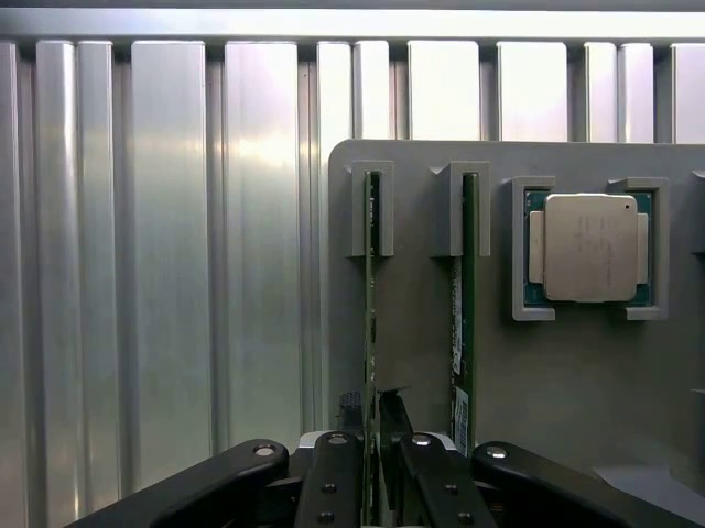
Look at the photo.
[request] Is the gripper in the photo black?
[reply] Yes, it is black.
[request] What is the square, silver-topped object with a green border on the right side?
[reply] A computer processor.
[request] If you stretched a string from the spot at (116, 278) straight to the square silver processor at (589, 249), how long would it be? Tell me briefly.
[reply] About 19.7 cm.
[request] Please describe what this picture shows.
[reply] A black robotic gripper is positioned at a thin green circuit board in a grey holder, which also holds other computer components and rests against a ribbed metallic surface.
